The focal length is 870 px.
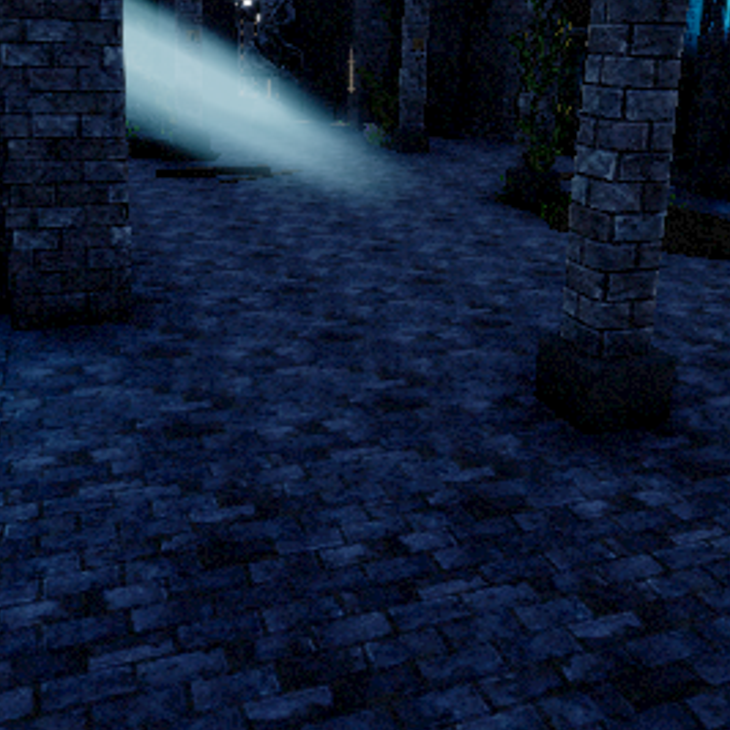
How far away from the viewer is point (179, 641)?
13.4ft

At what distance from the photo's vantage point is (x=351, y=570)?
460 cm

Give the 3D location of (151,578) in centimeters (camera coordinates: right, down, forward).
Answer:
(-102, 100, 452)

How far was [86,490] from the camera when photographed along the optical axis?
17.3 ft

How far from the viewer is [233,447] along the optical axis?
5.82 metres

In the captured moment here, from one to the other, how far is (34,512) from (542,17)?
11.3m

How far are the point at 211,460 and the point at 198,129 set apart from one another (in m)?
13.7

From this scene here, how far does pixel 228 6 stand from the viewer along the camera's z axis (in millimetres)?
24415

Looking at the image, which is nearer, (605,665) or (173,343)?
(605,665)

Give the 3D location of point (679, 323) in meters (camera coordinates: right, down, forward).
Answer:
(3.09, -0.44, 8.41)

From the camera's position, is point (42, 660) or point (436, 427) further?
point (436, 427)

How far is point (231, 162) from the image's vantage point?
17.4 m

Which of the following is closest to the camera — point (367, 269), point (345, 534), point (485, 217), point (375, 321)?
point (345, 534)

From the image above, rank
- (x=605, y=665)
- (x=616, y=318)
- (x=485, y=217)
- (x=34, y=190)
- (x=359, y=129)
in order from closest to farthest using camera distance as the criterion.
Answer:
1. (x=605, y=665)
2. (x=616, y=318)
3. (x=34, y=190)
4. (x=485, y=217)
5. (x=359, y=129)

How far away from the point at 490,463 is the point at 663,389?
1.44 meters

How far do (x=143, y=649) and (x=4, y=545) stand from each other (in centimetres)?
118

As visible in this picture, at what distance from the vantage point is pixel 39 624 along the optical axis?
4.19 metres

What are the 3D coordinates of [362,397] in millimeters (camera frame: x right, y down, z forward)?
(1, 203, 6597)

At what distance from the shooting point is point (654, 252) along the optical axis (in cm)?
583

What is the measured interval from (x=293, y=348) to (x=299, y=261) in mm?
2941

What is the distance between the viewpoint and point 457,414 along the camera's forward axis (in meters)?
6.36

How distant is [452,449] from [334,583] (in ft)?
5.30

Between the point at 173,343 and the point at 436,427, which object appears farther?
the point at 173,343
